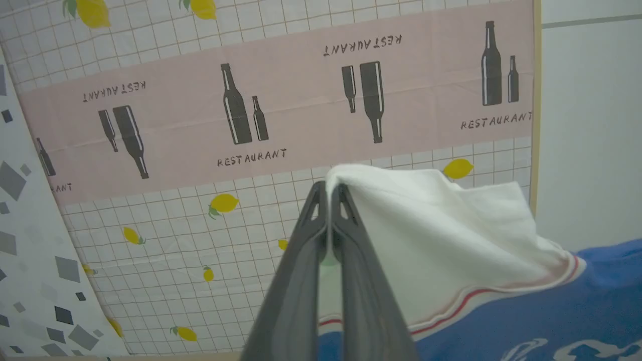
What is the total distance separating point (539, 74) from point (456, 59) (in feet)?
0.681

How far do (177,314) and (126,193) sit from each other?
1.293 ft

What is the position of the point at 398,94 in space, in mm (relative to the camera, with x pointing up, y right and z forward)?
(180, 183, 566)

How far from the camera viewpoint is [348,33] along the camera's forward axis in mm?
536

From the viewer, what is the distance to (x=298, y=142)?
0.592 meters

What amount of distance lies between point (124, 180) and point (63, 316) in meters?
0.573

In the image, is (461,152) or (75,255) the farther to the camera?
(75,255)

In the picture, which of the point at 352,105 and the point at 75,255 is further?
the point at 75,255

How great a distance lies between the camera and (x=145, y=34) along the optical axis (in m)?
0.536

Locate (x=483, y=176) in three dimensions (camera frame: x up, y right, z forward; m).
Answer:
(-0.012, 0.412, 0.604)

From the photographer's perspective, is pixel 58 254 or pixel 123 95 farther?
pixel 58 254

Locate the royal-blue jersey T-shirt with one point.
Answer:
(552, 311)

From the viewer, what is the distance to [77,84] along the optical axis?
562 mm

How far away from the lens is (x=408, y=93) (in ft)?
1.855

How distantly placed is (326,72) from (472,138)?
15.14 inches

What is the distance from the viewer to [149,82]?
56.0 centimetres

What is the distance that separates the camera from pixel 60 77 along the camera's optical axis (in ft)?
1.831

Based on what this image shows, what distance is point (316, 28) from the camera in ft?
1.752
